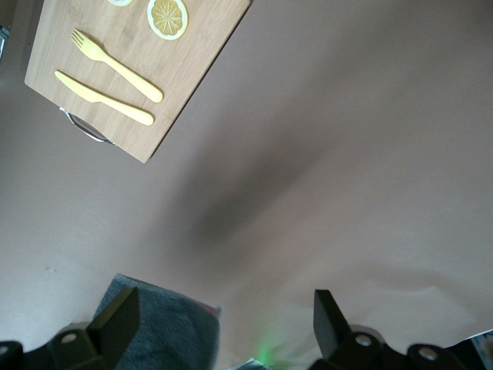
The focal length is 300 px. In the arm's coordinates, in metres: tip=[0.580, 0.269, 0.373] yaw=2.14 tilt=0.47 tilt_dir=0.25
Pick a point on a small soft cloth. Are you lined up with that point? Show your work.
Small soft cloth: pixel (177, 337)
Spot straight below the gripper: (275, 100)
Error right in the image ≈ -0.044 m
Error up in the image ≈ -0.068 m
Image right, in the arm's axes = (cos(yaw), sin(yaw)) = (cos(2.14), sin(2.14)) = (-0.539, 0.842)
Image up, in the arm's axes = (-sin(yaw), cos(yaw)) = (-0.842, -0.539)
Move = error right * image right + error up * image up = -0.044 * (-0.539, 0.842) + (-0.068) * (-0.842, -0.539) = (0.081, 0.000) m
New position = tip + move = (0.580, 0.269) + (0.081, 0.000) = (0.661, 0.269) m
Length of the move = sqrt(0.081^2 + 0.000^2) = 0.081 m
Lined up (within 0.02 m)? 0.081 >= 0.02, so no
